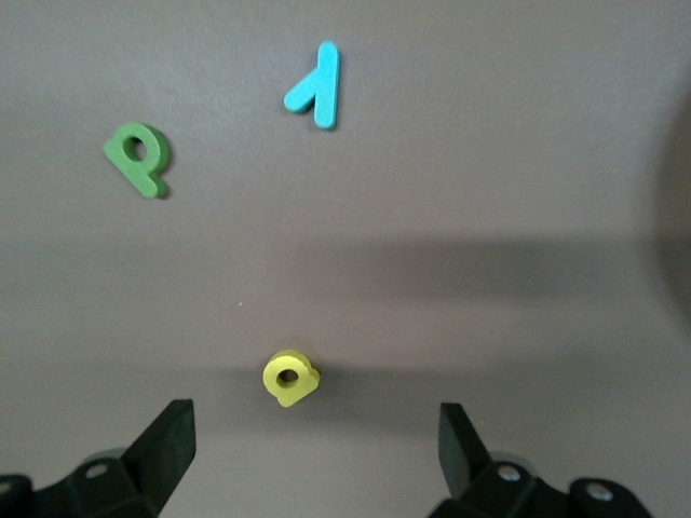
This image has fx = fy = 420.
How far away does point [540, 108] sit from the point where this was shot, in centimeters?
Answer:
18.5 cm
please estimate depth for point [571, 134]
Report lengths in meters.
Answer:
0.187 m
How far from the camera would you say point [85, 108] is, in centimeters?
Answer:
19.7 cm
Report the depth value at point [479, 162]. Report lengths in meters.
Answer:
0.191 m
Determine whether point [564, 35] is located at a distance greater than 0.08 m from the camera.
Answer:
Yes
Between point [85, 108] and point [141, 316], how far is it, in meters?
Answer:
0.105 m
